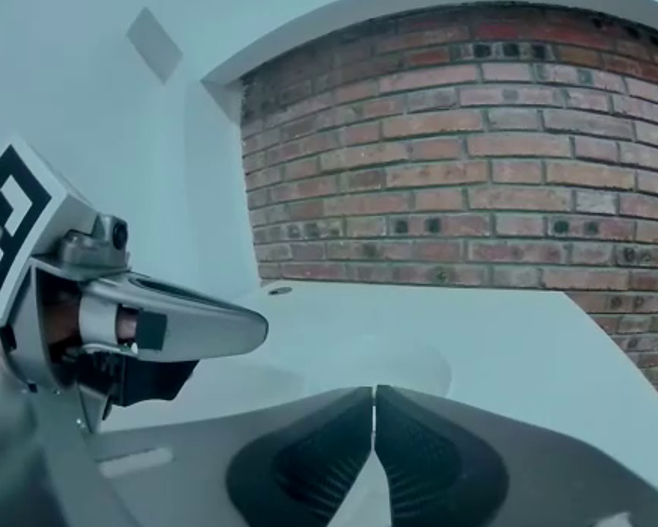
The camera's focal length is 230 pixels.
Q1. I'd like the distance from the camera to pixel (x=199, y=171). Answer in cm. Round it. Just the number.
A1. 64

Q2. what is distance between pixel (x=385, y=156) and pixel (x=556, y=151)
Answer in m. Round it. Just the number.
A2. 0.38

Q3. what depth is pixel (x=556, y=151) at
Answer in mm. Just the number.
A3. 308

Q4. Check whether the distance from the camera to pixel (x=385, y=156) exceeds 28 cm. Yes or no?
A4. Yes.

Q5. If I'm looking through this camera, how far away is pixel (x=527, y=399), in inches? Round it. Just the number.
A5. 6

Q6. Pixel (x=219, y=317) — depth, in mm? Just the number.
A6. 123

